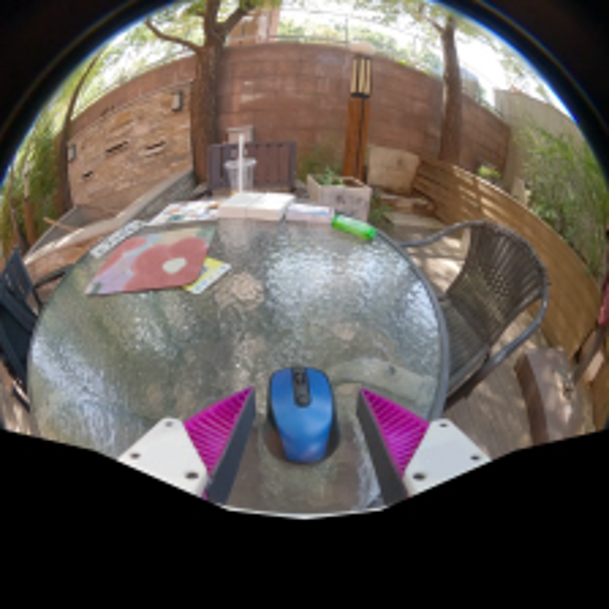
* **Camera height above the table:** 20.9 cm
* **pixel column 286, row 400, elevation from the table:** 3.3 cm
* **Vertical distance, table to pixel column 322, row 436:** 3.1 cm
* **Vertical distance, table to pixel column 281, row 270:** 0.0 cm
